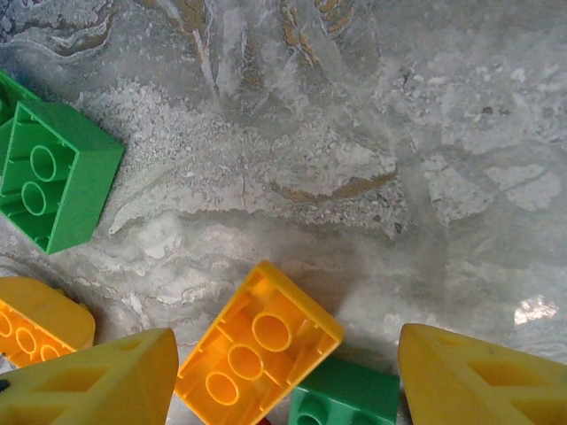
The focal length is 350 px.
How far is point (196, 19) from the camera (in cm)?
11.3
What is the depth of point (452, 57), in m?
0.09
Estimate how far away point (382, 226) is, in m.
0.10
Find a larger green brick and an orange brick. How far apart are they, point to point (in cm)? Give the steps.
Larger green brick: at (53, 173), depth ≈ 12.6 cm
Orange brick: at (257, 345), depth ≈ 10.8 cm
Gap in the image plane ≈ 9.5 cm
Depth gap = 12.6 − 10.8 = 1.8 cm
Distance = √(gap in the image plane² + depth gap²) = √(9.5² + 1.8²) = 9.7 cm
